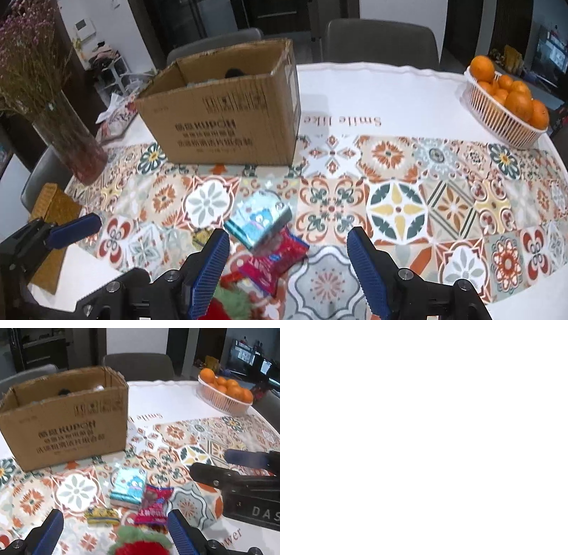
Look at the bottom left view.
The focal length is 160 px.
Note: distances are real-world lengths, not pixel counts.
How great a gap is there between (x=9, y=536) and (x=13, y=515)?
0.043m

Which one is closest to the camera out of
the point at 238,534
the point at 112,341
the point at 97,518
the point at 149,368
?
the point at 97,518

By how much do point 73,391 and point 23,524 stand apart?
307mm

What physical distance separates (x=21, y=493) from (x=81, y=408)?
205 mm

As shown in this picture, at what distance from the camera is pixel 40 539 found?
6.4 cm

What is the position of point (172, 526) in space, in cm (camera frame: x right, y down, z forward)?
(2.4, 5.8, 10.0)

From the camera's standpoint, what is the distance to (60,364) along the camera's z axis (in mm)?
2651

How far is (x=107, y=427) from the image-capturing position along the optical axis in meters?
0.291

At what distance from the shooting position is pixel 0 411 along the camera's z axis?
0.201m

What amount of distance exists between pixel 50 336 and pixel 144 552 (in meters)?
3.508

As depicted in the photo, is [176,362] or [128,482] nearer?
[128,482]

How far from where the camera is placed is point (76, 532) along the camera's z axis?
8.46 inches

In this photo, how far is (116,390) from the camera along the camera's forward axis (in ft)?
0.819

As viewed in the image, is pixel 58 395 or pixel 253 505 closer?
pixel 253 505

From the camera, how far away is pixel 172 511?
0.347ft

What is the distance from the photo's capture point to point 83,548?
197mm

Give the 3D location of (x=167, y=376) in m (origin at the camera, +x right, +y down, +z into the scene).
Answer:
(0.146, -0.329, 0.771)

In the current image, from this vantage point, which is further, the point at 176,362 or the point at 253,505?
the point at 176,362

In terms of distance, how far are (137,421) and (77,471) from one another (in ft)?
0.715

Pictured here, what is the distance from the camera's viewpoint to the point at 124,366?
0.662 metres

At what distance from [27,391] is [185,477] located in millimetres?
397

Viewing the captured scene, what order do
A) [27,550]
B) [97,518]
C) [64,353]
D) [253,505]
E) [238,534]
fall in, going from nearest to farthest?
[27,550] < [253,505] < [97,518] < [238,534] < [64,353]

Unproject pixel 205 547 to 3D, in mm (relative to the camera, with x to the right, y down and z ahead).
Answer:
(38, 54, 69)
